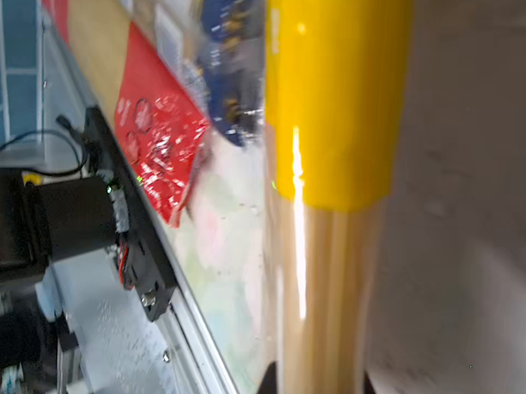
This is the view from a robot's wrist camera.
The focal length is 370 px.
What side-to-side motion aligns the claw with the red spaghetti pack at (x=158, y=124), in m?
Probably 0.091 meters to the left.
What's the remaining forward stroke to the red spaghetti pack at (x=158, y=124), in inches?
6.0 inches ahead.
